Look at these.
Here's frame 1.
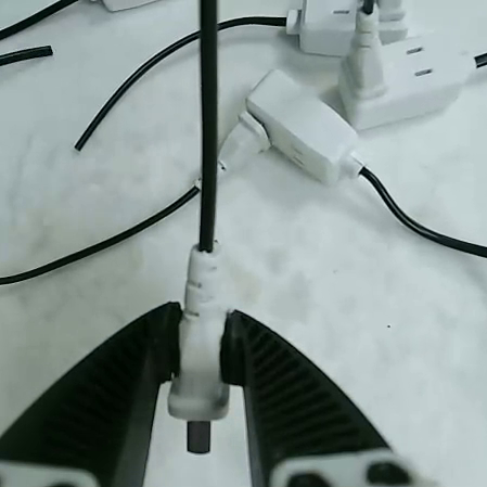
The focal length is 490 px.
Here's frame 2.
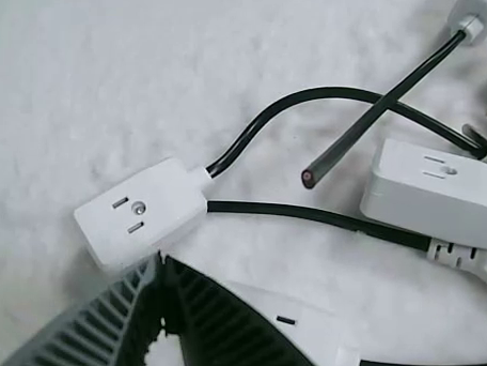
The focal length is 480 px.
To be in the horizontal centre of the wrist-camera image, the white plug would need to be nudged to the right.
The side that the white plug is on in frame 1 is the right.
